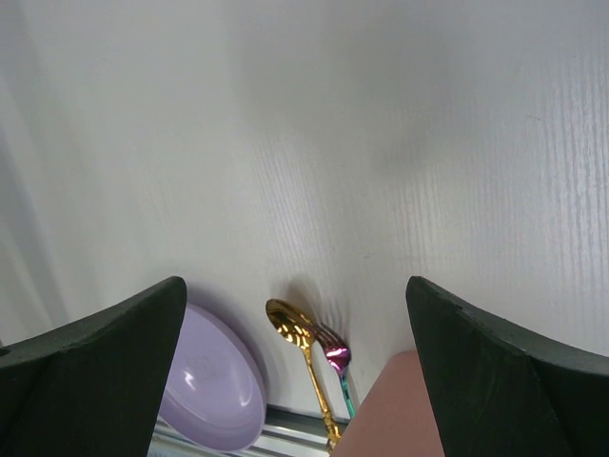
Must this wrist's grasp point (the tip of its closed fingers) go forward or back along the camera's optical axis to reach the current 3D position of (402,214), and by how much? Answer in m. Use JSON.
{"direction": "forward", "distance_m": 0.127}

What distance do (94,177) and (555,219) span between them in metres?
0.432

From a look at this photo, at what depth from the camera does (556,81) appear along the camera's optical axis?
21.1 cm

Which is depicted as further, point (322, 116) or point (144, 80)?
point (144, 80)

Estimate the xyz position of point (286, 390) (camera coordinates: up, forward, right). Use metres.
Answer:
(-0.168, 0.393, -0.019)

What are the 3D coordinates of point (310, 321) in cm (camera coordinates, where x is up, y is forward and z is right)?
(-7.9, 33.0, 0.6)

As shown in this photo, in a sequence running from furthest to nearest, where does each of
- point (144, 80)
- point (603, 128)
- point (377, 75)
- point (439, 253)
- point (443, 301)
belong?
point (144, 80) → point (439, 253) → point (377, 75) → point (603, 128) → point (443, 301)

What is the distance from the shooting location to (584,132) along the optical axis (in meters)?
0.213

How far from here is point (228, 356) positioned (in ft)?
1.347

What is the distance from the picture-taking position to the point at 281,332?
1.135ft

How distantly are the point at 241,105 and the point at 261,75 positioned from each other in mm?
30

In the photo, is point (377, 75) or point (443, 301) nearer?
point (443, 301)

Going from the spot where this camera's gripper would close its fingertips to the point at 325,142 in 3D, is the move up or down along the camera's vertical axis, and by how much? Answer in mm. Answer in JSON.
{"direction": "up", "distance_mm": 88}

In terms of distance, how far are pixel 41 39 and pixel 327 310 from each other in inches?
15.48

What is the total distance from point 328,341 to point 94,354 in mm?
269

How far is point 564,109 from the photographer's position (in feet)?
0.701

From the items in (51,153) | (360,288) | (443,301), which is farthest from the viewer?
(51,153)

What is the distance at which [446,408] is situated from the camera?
11.0 cm

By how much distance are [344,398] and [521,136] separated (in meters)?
0.269

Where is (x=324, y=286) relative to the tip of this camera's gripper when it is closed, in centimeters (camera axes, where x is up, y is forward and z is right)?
(-2.7, 17.8, 2.2)

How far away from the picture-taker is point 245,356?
0.368 metres

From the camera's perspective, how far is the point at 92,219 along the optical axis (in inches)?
17.15

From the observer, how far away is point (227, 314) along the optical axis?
15.40 inches

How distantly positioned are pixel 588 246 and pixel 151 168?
1.193ft

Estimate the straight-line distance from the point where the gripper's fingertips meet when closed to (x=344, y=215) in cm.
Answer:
15.5

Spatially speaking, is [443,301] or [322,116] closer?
[443,301]

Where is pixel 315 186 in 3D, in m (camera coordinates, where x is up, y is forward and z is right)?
(0.036, 0.298, 0.009)
